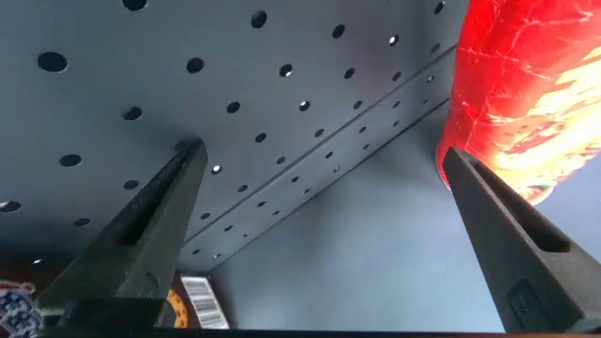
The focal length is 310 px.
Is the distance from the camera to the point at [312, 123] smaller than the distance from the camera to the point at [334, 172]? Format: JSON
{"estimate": true}
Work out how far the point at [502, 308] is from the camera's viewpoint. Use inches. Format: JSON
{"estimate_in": 3.6}
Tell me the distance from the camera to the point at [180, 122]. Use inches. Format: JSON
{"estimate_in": 4.1}
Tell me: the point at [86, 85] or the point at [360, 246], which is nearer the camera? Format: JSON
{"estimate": "point at [86, 85]"}
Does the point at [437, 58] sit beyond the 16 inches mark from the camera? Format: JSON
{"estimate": false}
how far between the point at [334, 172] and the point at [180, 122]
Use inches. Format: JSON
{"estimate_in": 4.7}
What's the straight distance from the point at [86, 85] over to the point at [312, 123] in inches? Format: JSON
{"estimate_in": 3.6}
